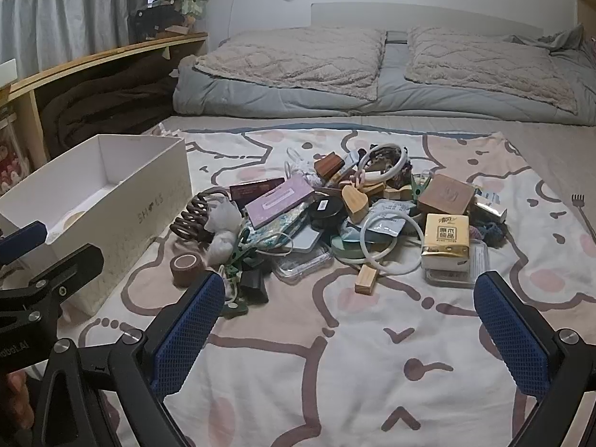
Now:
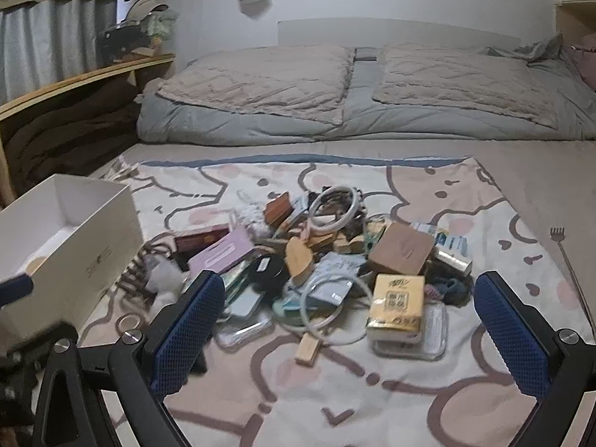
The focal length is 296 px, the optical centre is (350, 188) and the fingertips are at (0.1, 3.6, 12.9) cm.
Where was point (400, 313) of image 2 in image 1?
[451, 243]
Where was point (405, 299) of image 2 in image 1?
[454, 232]
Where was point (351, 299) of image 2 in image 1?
[403, 236]
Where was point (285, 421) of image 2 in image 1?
[350, 341]
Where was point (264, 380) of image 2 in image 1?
[325, 307]
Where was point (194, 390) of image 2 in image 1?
[256, 319]
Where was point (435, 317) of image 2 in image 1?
[478, 253]
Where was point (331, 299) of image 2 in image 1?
[388, 232]
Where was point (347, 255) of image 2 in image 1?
[397, 200]
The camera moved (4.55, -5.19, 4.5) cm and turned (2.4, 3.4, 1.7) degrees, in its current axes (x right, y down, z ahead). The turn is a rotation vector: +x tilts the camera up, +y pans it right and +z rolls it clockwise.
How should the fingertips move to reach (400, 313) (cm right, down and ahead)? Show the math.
In image 1: (451, 243)
Lens distortion: too large to triangulate
Depth by eye: about 26.6 cm
Right of the camera: about 4.8 cm
Down from the camera: about 12.1 cm
From the fingertips = (right, down, depth) - fingertips = (4.8, 12.1, 26.6) - (0.1, 3.6, 12.9) = (4.7, 8.5, 13.7) cm
Between the fingers? no
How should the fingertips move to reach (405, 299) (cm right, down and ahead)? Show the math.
In image 1: (454, 232)
Lens distortion: too large to triangulate
Depth by eye: about 28.0 cm
Right of the camera: about 5.5 cm
Down from the camera: about 11.1 cm
From the fingertips = (right, down, depth) - fingertips = (5.5, 11.1, 28.0) - (0.1, 3.6, 12.9) = (5.4, 7.5, 15.1) cm
Between the fingers? no
